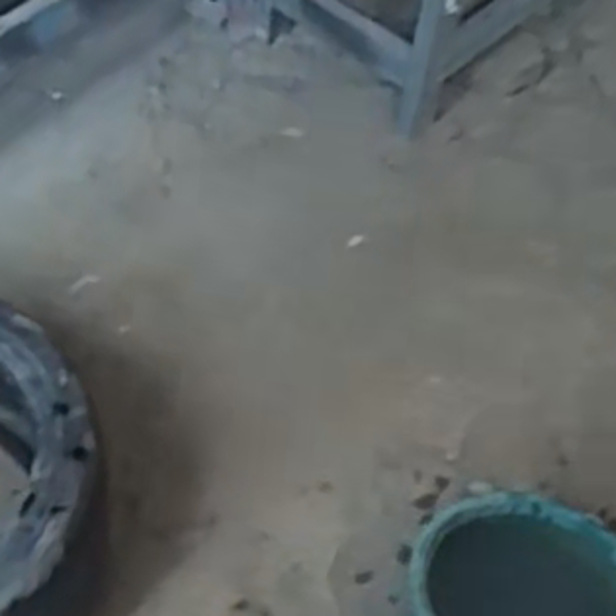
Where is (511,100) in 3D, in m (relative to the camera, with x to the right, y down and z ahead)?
(0.392, -0.402, 2.355)

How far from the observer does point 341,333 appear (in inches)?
76.88

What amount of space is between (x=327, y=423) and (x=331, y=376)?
0.088 meters

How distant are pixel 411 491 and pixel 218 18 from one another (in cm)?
105.9

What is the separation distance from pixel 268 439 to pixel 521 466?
38.8 cm

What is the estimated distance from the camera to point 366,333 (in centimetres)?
194.4

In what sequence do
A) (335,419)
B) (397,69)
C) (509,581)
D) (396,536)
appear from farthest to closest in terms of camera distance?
(397,69), (335,419), (396,536), (509,581)

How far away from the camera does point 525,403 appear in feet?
6.075

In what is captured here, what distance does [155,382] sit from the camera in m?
1.816

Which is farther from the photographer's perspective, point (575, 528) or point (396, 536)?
point (396, 536)

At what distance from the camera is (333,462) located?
184.7 cm

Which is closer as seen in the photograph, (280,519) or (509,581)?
(509,581)

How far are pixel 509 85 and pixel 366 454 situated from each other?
0.883 meters

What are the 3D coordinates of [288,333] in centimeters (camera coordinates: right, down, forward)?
(-3.2, 4.2, 191.8)

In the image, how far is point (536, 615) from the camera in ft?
4.644

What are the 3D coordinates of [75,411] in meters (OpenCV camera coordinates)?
(-0.302, 0.135, 1.503)

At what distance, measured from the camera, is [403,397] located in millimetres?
1907

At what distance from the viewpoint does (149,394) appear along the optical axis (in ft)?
5.888

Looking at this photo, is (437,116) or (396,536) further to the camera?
(437,116)

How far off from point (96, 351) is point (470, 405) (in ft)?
1.935

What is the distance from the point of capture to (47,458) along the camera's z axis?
1.455m

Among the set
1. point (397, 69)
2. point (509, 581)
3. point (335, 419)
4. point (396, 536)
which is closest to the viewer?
point (509, 581)

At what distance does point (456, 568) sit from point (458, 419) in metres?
0.425
